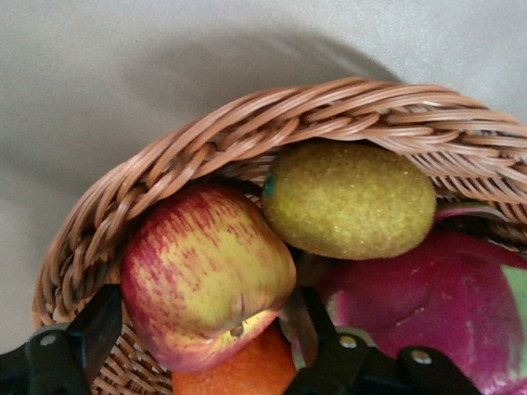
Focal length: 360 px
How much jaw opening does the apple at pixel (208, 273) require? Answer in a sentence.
Edge to edge, the apple at pixel (208, 273) spans 61 millimetres.

